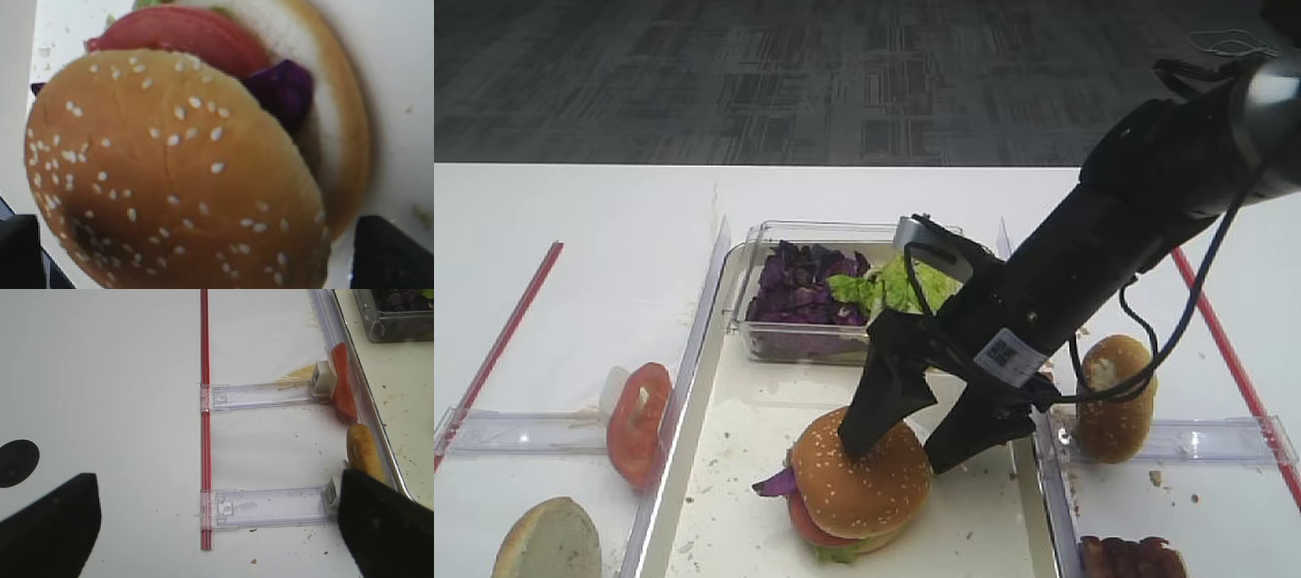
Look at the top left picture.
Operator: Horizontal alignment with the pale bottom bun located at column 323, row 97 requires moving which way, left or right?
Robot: right
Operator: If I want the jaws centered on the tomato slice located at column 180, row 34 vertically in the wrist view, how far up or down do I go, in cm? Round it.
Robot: up by 4
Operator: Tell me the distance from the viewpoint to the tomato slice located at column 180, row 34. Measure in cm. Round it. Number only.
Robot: 13
